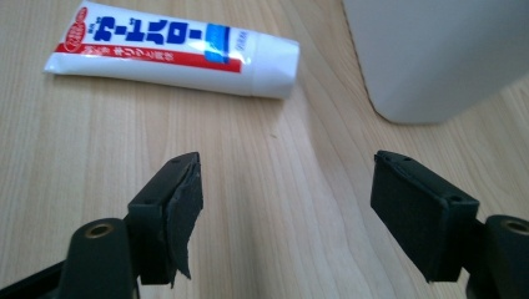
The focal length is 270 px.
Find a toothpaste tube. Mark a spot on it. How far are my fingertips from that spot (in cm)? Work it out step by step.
Where the fingertips would meet: pixel (285, 165), depth ~ 11.2 cm
Toothpaste tube: pixel (124, 44), depth ~ 16.2 cm
Ahead = object depth - fingertip depth = 16.2 - 11.2 = 5.0 cm
Right of the fingertips ~ -9.3 cm
Down from the fingertips ~ -7.0 cm
Distance = sqrt(ahead**2 + right**2 + down**2) = sqrt(5.0**2 + (-9.3)**2 + (-7.0)**2) = 12.7 cm
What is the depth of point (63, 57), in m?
0.165
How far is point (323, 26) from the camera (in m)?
0.220
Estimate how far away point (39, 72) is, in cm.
17.3
